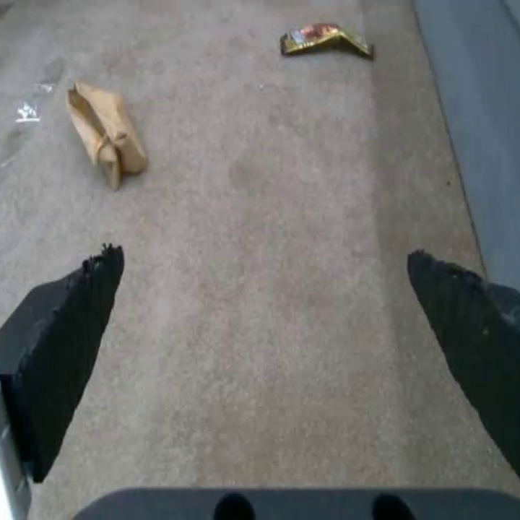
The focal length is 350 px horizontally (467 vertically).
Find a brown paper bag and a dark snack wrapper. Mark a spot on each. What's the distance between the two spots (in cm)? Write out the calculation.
Brown paper bag: pixel (106, 131), depth: about 55.8 cm
Dark snack wrapper: pixel (325, 39), depth: about 72.8 cm
Offset in the image plane: about 43.5 cm
Depth offset = 72.8 - 55.8 = 17.0 cm
Distance = sqrt(offset in the image plane^2 + depth offset^2) = sqrt(43.5^2 + 17.0^2) = 46.7 cm
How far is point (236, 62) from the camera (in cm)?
75.2
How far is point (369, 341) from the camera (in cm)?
40.9
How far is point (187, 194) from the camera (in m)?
0.551
